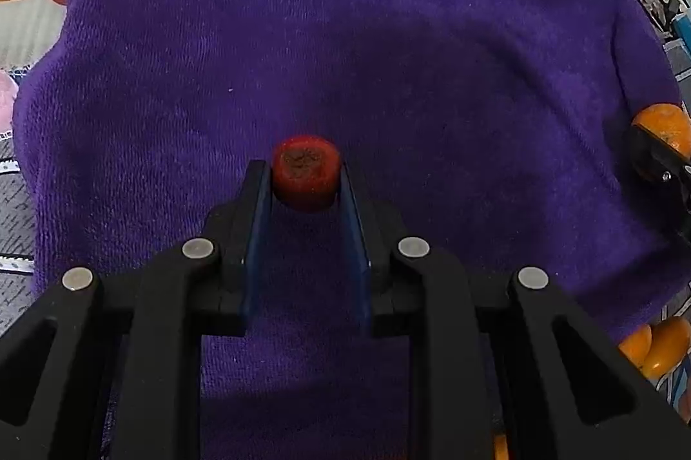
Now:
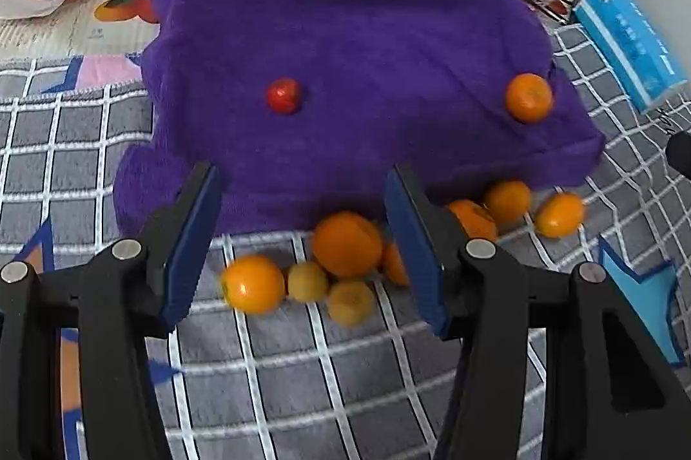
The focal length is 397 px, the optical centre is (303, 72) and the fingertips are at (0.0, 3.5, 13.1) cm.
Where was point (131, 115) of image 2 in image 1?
[8, 212]
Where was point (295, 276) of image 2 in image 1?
out of view
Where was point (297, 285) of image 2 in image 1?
out of view
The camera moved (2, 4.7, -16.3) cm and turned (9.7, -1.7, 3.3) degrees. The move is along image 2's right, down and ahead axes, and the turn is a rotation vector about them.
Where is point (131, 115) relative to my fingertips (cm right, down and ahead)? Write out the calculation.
In image 1: (8, 212)
Lens distortion: too large to triangulate
Depth ≈ 26.7 cm
Right of the camera ≈ -12.4 cm
Down from the camera ≈ 3.1 cm
From the fingertips = (right, down, depth) - fingertips = (-12.4, 3.1, 26.7) - (0.0, 3.5, 13.1) = (-12.4, -0.4, 13.6) cm
Between the fingers? no
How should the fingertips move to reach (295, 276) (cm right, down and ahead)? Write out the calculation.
In image 1: out of view, so can't triangulate
Depth ≈ 19.8 cm
Right of the camera ≈ -0.4 cm
Down from the camera ≈ 11.2 cm
From the fingertips = (right, down, depth) - fingertips = (-0.4, 11.2, 19.8) - (0.0, 3.5, 13.1) = (-0.4, 7.7, 6.7) cm
Between the fingers? no
